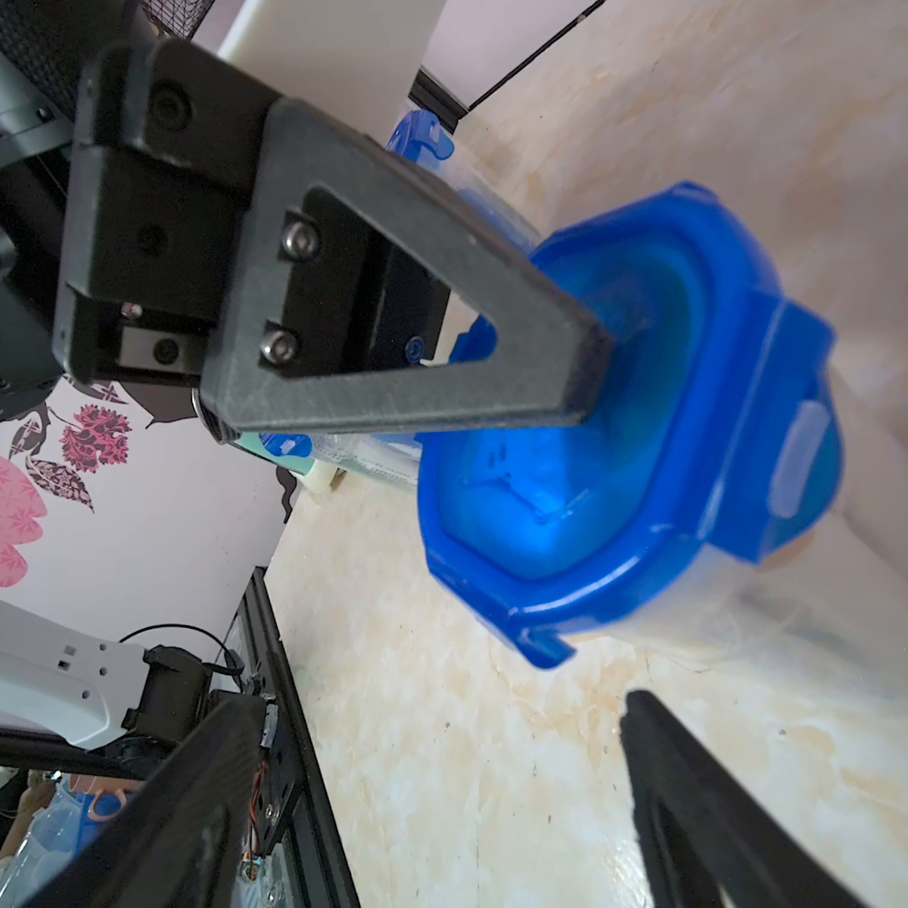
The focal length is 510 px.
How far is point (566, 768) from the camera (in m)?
0.238
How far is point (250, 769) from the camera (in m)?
0.089
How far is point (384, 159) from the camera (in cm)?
9.8
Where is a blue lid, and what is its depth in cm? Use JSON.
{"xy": [563, 518], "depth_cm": 9.1}
